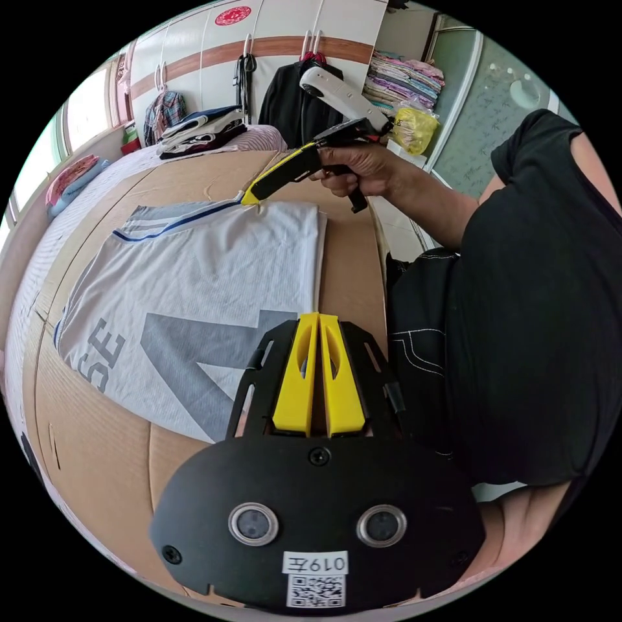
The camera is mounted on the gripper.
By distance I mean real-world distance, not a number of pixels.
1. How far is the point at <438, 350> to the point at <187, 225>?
approx. 480 millimeters
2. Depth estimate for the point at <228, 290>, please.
approx. 245 millimeters
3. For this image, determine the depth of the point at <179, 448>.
approx. 152 millimeters
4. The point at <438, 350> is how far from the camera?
approx. 240 millimeters
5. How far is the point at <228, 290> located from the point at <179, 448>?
approx. 226 millimeters
